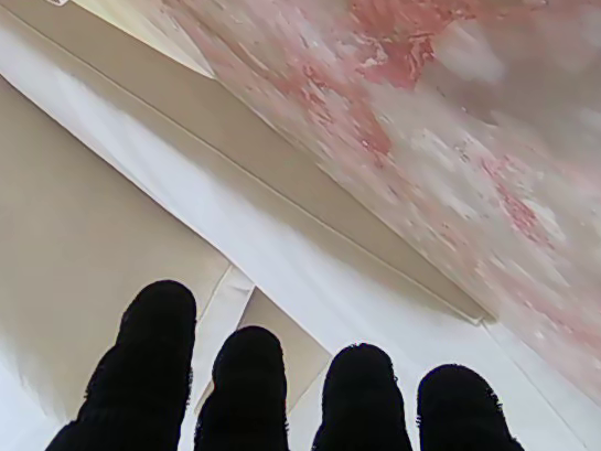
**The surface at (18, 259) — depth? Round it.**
roughly 23 in

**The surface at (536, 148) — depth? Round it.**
roughly 11 in

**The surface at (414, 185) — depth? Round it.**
roughly 17 in

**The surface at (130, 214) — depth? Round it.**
roughly 23 in

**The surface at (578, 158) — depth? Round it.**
roughly 10 in

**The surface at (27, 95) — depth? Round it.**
roughly 24 in

